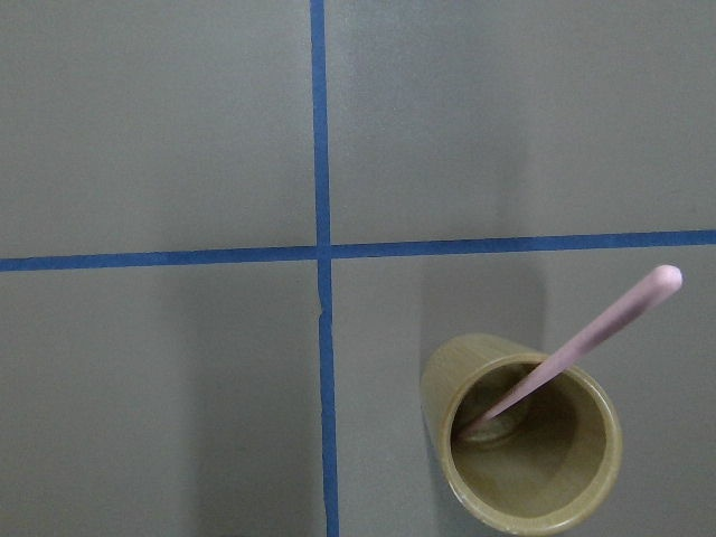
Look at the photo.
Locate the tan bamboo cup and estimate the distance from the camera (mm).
(520, 449), 323 millimeters
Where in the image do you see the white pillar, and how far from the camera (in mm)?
white pillar not found
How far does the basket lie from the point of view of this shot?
not found
